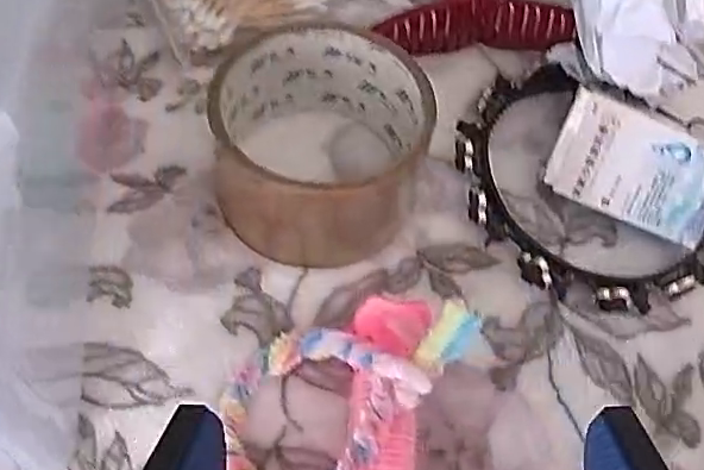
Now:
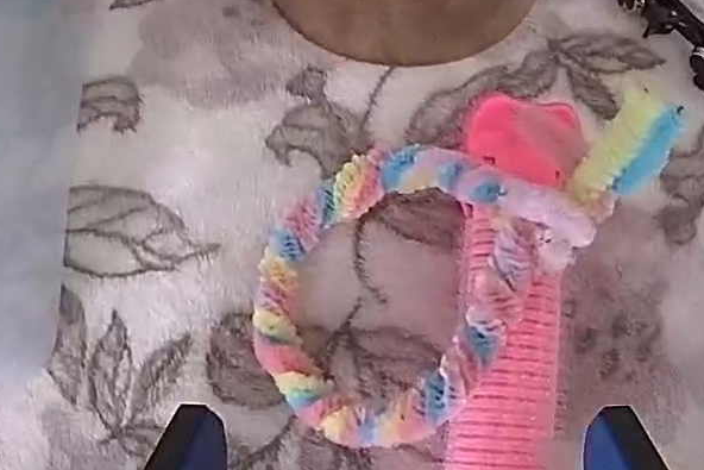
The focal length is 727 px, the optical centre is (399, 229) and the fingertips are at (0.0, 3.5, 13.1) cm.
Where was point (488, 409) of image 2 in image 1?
out of view
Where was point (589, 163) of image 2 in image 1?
[425, 345]
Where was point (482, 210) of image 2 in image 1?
[363, 371]
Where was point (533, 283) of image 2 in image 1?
[395, 416]
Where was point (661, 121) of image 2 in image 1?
[466, 322]
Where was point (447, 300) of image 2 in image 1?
[342, 428]
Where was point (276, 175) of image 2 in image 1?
[228, 343]
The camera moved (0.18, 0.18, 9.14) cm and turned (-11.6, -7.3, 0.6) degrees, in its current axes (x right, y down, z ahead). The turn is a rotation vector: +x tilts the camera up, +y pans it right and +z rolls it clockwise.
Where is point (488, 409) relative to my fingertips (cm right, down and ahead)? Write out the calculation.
Match in image 1: out of view, so can't triangulate
Depth by eye ≈ 14.5 cm
Right of the camera = (x - centre x) · depth / focal length = (488 - 399) · 14.5 / 727 = 1.8 cm
Down from the camera = (y - centre y) · depth / focal length = (409 - 229) · 14.5 / 727 = 3.6 cm
From the fingertips = (right, down, depth) - fingertips = (1.8, 3.6, 14.5) - (0.0, 3.5, 13.1) = (1.8, 0.1, 1.4) cm
Between the fingers? maybe
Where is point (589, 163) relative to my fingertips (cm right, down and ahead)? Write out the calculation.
Match in image 1: (425, 345)
Lens distortion: too large to triangulate
Depth by eye ≈ 12.8 cm
Right of the camera = (x - centre x) · depth / focal length = (589 - 399) · 12.8 / 727 = 3.3 cm
Down from the camera = (y - centre y) · depth / focal length = (163 - 229) · 12.8 / 727 = -1.2 cm
From the fingertips = (right, down, depth) - fingertips = (3.3, -1.2, 12.8) - (0.0, 3.5, 13.1) = (3.3, -4.7, -0.3) cm
Between the fingers? no
